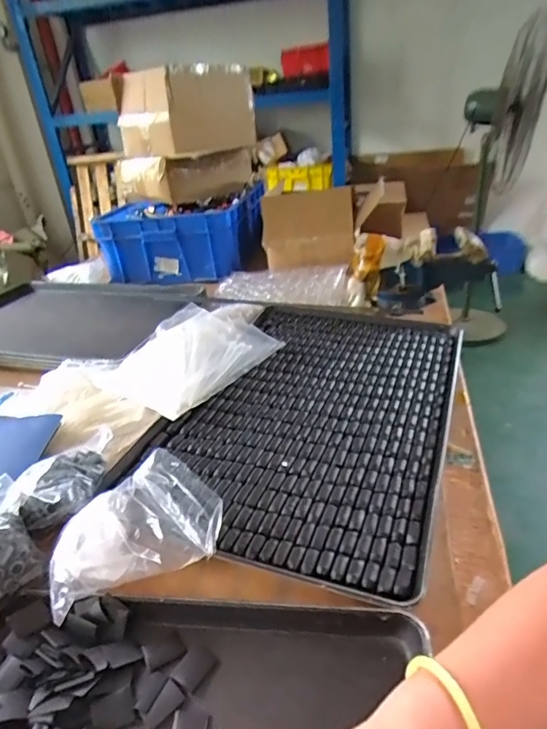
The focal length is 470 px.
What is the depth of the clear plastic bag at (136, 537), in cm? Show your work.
Edge pixels: (48, 579), (222, 500)
Actual size ~ 19.6 cm
Size in the image = sqrt((222 - 48)**2 + (579 - 500)**2) = 191 px
Depth = focal length * actual size / size in the image = 470 * 19.6 / 191 = 48.2 cm
